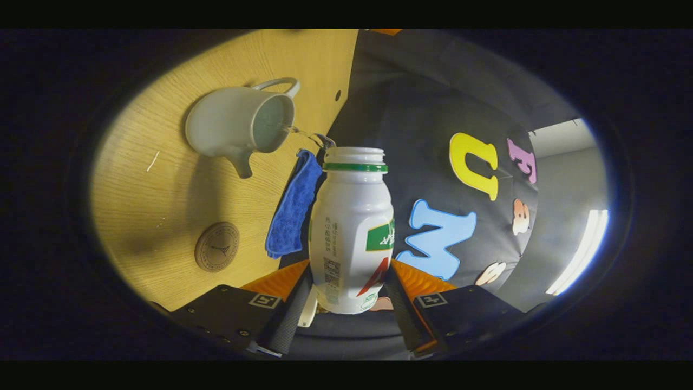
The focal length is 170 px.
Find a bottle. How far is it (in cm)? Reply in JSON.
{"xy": [352, 215], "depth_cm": 9.0}
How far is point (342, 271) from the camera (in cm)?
10.0
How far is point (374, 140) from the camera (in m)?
0.473
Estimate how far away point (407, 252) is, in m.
0.495
